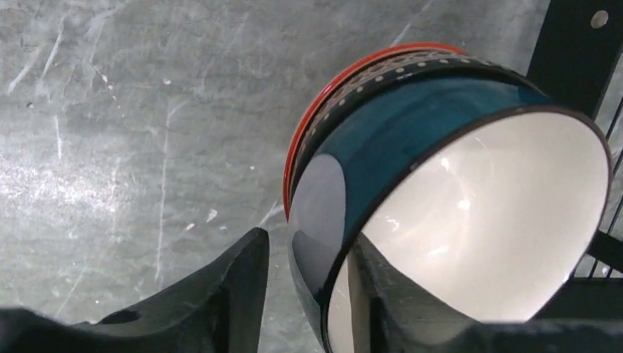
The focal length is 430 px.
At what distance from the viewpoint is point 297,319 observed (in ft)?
0.890

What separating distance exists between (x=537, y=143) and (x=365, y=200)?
0.229 feet

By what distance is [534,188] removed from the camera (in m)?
0.154

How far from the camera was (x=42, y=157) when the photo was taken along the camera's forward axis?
0.665ft

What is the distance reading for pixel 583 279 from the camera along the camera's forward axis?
28.8 cm

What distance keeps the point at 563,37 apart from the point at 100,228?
25.0 cm

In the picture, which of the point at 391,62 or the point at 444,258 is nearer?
the point at 391,62

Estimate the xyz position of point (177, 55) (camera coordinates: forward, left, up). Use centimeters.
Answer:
(20.3, 6.2, 5.6)

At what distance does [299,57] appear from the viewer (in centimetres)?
21.8

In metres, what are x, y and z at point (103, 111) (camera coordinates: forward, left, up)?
(0.203, 0.096, 0.030)

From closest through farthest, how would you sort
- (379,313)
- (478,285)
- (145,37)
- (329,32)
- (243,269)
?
(379,313), (243,269), (478,285), (145,37), (329,32)

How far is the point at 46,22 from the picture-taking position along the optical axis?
186 millimetres

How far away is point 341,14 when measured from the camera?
0.709ft

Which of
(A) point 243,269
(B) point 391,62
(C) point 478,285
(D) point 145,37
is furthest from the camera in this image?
(D) point 145,37

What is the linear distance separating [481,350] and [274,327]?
0.248 metres

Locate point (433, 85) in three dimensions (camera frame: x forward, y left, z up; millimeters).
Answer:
(124, -35, 26)

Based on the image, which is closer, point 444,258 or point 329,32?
point 444,258

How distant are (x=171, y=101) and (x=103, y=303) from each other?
0.380 feet

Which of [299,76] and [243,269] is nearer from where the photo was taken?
[243,269]

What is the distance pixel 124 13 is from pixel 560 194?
0.627ft

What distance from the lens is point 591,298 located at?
274 millimetres

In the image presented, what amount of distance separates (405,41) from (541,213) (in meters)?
0.117

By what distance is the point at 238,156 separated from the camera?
226mm
